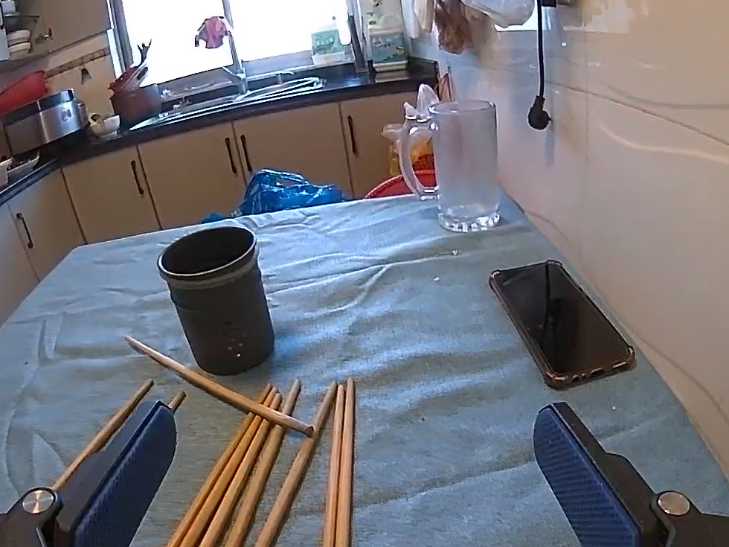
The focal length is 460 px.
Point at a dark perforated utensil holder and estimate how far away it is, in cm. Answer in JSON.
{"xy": [218, 304], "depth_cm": 33.2}
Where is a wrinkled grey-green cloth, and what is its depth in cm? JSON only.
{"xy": [437, 505], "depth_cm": 23.9}
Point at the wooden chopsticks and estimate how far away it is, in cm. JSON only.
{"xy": [244, 528], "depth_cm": 23.4}
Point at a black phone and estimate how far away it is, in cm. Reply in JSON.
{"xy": [560, 322], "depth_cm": 35.6}
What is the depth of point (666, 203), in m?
0.423
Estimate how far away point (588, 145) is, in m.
0.581
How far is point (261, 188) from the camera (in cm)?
105.1
